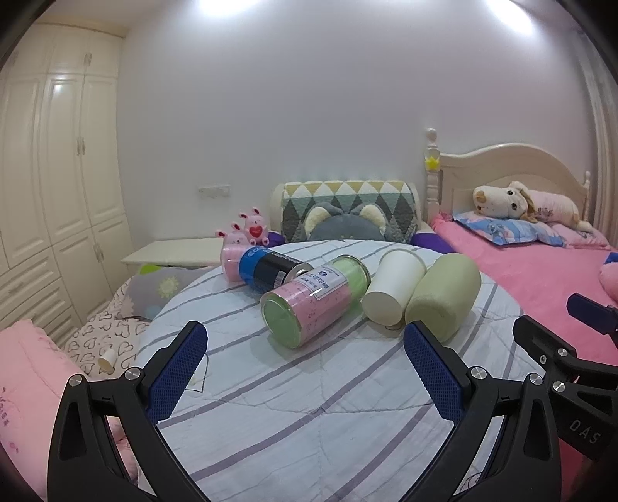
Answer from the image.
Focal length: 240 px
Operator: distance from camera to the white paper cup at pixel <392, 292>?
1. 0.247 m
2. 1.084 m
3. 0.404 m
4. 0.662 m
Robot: 1. 0.247 m
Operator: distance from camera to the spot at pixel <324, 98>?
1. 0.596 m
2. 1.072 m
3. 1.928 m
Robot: 2. 1.072 m
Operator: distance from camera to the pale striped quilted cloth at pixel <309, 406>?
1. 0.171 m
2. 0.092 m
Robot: 1. 0.171 m
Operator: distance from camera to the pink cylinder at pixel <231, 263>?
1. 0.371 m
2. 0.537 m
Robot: 1. 0.371 m
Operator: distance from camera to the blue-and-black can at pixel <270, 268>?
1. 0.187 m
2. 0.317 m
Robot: 2. 0.317 m
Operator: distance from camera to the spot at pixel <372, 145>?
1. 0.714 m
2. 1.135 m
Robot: 2. 1.135 m
